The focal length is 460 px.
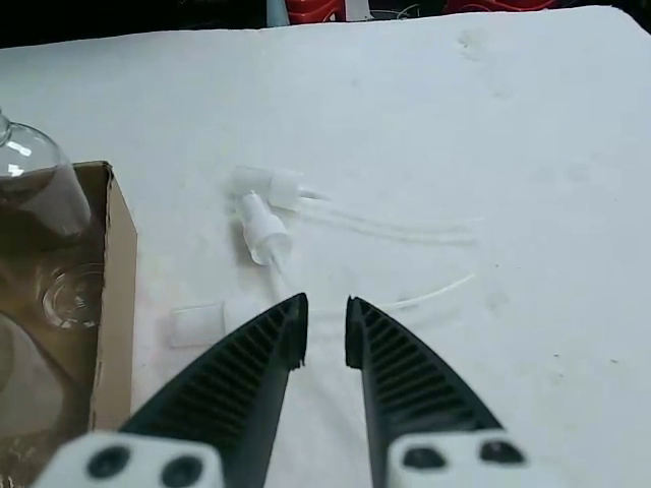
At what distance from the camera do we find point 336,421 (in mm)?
198

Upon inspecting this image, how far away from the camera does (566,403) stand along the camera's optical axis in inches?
8.30

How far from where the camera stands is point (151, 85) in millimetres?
344

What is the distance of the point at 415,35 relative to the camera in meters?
0.419

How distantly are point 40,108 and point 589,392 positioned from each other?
14.89 inches

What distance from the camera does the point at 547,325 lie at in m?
0.236

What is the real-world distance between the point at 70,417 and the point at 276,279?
0.108 meters

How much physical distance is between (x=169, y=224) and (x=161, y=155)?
0.203 ft

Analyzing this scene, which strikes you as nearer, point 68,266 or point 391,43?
point 68,266

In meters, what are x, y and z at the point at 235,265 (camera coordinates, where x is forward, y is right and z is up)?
(0.246, -0.053, -0.011)

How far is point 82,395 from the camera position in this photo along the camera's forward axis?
0.198 metres

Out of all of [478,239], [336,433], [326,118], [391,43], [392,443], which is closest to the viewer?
[392,443]

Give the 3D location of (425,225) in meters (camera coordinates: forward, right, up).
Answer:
(0.274, 0.055, 0.012)

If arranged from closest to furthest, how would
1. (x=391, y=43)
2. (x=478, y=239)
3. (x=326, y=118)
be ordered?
(x=478, y=239), (x=326, y=118), (x=391, y=43)

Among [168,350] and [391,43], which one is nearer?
[168,350]

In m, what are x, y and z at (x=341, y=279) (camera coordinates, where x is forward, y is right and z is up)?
(0.245, 0.004, -0.019)

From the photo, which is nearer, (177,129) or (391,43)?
(177,129)

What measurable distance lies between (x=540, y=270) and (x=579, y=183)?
3.46 inches

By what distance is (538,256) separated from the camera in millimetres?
265

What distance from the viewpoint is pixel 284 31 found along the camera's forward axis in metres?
0.408

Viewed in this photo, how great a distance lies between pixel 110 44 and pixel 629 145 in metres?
0.414

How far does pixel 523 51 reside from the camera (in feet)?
1.359

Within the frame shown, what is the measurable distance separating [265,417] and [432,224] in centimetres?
19.6
